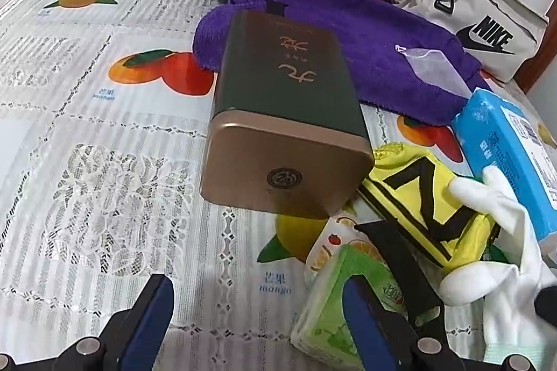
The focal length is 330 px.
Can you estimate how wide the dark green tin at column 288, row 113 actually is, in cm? 7.6
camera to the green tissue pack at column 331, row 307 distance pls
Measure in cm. 13.8
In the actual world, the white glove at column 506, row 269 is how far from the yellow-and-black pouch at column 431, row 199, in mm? 70
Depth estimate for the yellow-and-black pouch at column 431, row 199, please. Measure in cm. 19.2
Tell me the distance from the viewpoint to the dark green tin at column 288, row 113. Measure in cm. 14.8
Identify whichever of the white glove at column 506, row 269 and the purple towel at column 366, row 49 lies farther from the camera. purple towel
